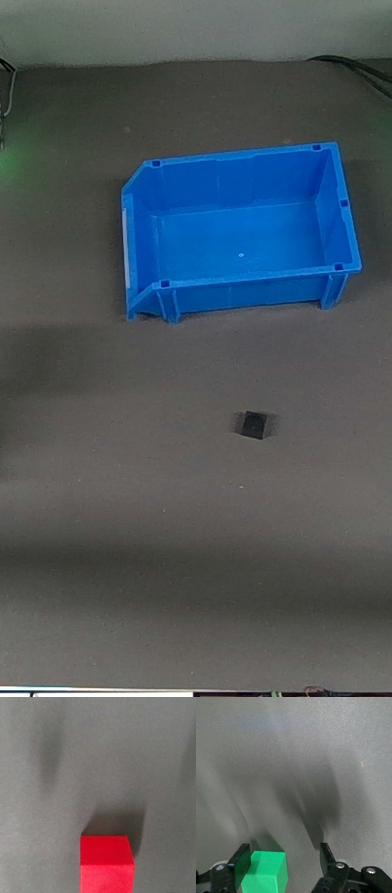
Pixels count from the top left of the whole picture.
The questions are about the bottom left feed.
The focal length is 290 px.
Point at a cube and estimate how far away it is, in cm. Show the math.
Position in the image: (106, 871)
Edge pixels: (80, 869), (134, 870)
Size in the image = sqrt((134 - 80)^2 + (870 - 869)^2) = 54 px
Real size: about 3.4 cm
Depth = focal length * real size / size in the image = 290 * 3.4 / 54 = 18.3 cm
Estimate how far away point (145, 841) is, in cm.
21.9
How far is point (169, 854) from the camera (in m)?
0.224
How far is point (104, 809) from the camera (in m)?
0.207
